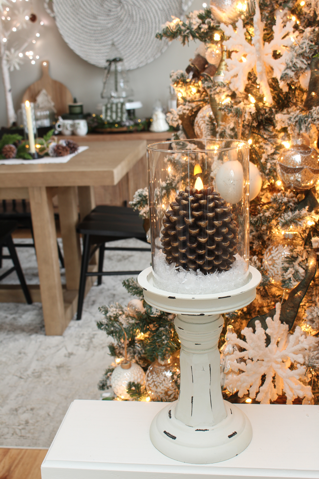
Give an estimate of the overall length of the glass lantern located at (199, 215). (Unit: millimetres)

In real life, the glass lantern located at (199, 215) is about 243 mm long.

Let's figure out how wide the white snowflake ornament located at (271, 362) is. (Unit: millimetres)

The width across the white snowflake ornament located at (271, 362) works out to 147 mm.

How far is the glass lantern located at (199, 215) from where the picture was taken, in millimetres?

In this image, the depth of the glass lantern located at (199, 215) is roughly 1010 mm.

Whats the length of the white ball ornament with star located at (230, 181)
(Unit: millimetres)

Measured along its longest side, the white ball ornament with star located at (230, 181) is about 71 mm.

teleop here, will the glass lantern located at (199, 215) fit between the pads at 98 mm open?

no

